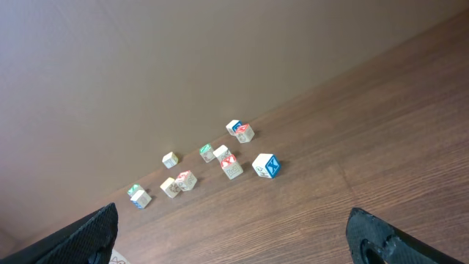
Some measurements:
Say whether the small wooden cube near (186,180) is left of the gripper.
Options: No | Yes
Yes
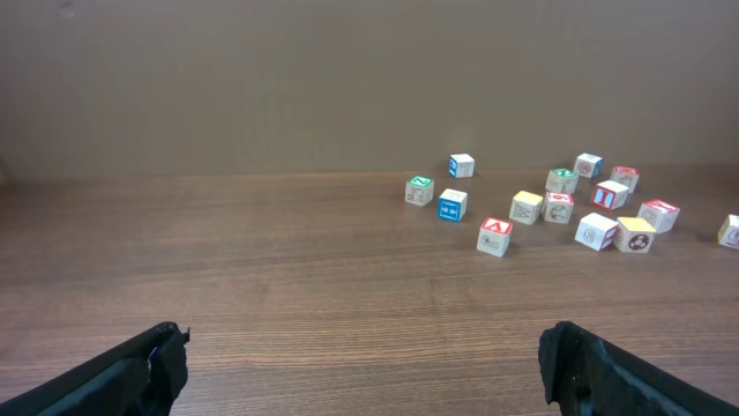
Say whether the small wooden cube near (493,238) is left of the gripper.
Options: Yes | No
No
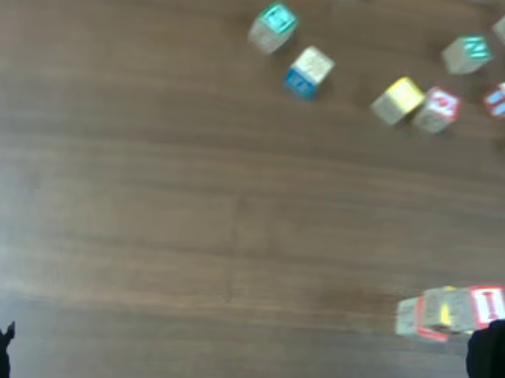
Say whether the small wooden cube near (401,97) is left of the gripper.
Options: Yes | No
No
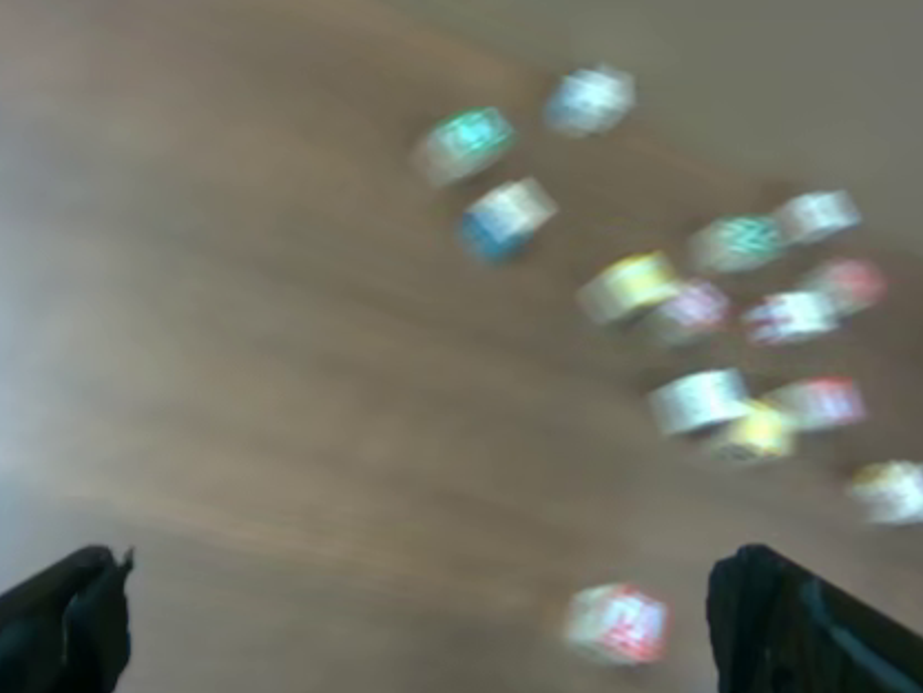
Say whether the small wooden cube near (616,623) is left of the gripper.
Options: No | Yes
No
